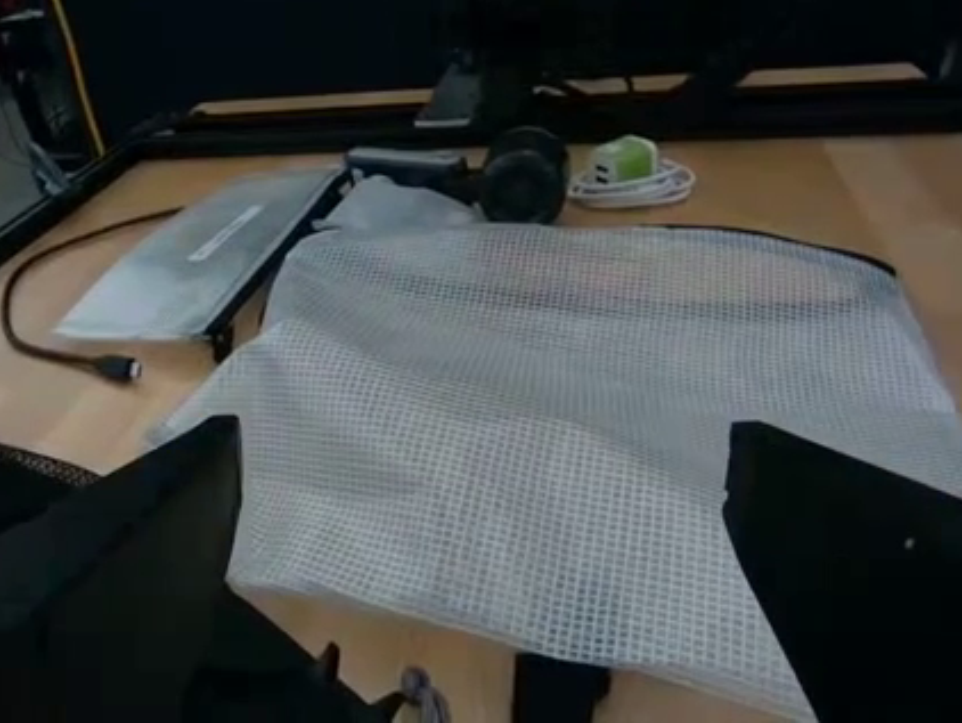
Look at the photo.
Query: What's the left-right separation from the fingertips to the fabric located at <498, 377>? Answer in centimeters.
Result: 3.6 right
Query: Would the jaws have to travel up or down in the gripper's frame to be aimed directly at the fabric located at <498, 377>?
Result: down
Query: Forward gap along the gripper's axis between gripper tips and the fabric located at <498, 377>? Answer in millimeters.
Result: 225
